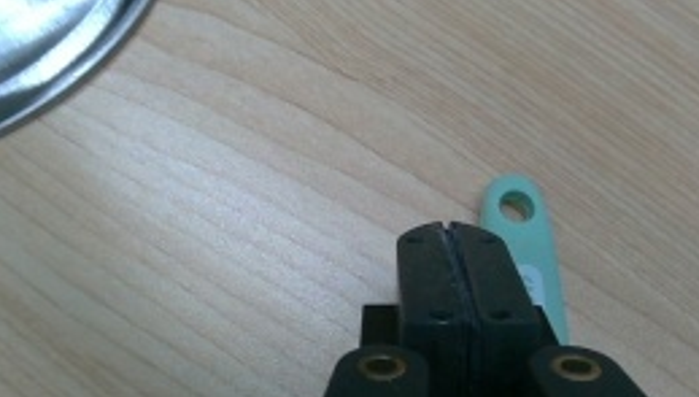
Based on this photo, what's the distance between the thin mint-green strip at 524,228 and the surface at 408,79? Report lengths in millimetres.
Around 47 mm

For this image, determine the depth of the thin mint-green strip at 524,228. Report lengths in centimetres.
Around 13.0 cm

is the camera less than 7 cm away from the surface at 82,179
No

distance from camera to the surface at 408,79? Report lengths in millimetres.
Around 148 mm

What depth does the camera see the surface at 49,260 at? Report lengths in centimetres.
Around 12.9 cm

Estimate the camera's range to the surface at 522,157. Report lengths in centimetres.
Around 14.0 cm

